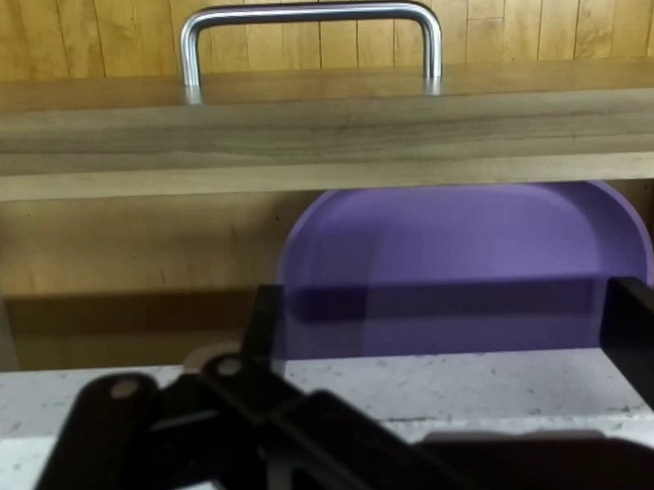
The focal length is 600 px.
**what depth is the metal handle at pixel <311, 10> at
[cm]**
It's 26.8 cm away.

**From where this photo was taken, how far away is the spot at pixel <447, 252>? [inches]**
Close to 11.9 in.

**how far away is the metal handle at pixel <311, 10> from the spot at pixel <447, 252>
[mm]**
About 134 mm, straight-line.

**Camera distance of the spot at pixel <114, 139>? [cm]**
Looks like 19.1 cm.

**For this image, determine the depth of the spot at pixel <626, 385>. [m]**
That's 0.181 m.

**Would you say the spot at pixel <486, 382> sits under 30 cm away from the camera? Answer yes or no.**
Yes

